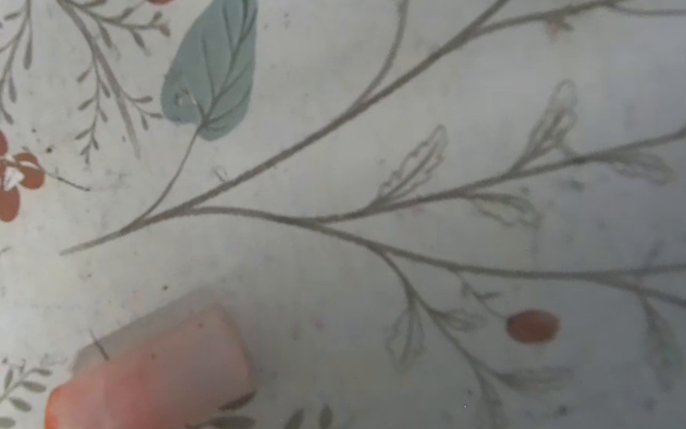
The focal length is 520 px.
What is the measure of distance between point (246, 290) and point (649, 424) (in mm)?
69

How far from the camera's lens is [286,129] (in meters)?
0.097

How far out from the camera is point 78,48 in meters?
0.091

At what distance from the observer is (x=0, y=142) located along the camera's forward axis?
0.292 ft

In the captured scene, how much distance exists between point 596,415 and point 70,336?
9.4 centimetres

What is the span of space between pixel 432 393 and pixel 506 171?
0.039m

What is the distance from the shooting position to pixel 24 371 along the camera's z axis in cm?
9.0

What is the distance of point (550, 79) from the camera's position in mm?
103

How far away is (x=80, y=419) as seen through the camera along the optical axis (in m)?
0.081

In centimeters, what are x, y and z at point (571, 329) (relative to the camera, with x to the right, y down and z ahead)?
(3.6, 1.8, 10.4)

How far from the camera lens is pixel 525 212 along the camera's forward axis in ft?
0.336

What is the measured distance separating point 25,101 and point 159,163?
3.0 centimetres

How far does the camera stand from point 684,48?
0.105m

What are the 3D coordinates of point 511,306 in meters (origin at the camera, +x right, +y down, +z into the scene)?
(0.027, 0.015, 0.102)

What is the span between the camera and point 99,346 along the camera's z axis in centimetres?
9.2

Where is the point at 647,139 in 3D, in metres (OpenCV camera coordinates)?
(0.048, -0.012, 0.105)
